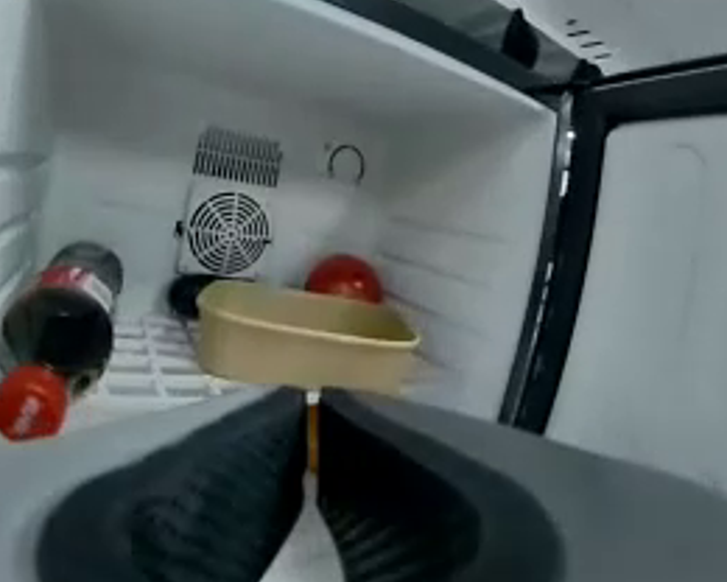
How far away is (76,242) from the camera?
0.323 metres

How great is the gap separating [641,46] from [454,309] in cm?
354.5

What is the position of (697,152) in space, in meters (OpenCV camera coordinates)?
(0.199, -0.069, 0.209)

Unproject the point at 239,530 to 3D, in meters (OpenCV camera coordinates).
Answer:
(-0.025, 0.053, 0.089)

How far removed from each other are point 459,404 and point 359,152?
0.912ft

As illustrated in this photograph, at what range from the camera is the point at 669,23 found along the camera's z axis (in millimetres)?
2465

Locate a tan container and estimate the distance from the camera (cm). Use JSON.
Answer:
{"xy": [306, 334], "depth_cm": 28.4}

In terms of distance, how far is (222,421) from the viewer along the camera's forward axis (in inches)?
3.76

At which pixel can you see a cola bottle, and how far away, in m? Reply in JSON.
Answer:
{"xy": [57, 323], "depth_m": 0.179}

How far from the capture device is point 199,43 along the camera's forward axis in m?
0.244

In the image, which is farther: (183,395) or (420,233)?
(420,233)

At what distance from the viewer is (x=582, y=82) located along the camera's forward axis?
277mm

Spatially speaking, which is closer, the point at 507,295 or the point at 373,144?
the point at 507,295

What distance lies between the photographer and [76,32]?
8.65 inches

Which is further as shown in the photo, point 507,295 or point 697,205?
point 507,295

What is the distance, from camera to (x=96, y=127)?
11.90 inches

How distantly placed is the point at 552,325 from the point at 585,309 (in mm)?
30

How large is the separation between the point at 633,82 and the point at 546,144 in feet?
0.274

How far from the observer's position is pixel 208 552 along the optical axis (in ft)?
0.256
